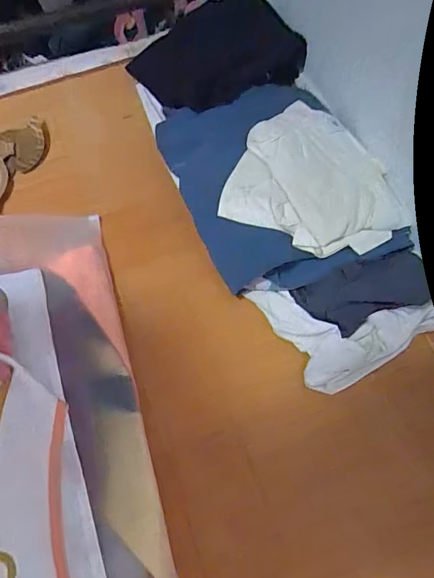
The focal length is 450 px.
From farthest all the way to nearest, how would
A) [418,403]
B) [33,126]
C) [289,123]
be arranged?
[33,126]
[289,123]
[418,403]

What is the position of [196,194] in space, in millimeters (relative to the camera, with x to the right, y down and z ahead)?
(-25, -115, 555)

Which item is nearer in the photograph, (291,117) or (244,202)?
(244,202)

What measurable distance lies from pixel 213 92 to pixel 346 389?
1.382 feet

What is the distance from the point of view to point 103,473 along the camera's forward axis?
0.418 meters

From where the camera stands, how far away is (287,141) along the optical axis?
554mm

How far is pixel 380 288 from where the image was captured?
1.642 feet

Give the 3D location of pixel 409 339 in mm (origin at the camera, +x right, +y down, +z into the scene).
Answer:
(212, 56, 499)

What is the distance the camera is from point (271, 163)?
540 millimetres

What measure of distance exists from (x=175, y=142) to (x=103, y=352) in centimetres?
29.8

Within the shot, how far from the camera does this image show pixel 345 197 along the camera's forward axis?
53.2cm

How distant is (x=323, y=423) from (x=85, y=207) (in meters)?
0.402

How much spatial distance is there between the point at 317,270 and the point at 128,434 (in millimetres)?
264

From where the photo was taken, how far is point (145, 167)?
618mm

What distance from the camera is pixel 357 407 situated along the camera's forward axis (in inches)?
19.23

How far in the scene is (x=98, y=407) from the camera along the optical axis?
1.474 ft

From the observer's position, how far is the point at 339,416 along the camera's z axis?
0.487 meters

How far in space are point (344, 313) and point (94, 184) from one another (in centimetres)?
37.0

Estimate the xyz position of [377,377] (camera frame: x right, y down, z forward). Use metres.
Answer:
(0.174, 0.096, 0.491)

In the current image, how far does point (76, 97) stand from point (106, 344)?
41.0 centimetres

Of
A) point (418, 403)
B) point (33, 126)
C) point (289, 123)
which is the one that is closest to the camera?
point (418, 403)

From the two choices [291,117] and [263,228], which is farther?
[291,117]

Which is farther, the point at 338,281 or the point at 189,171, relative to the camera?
the point at 189,171
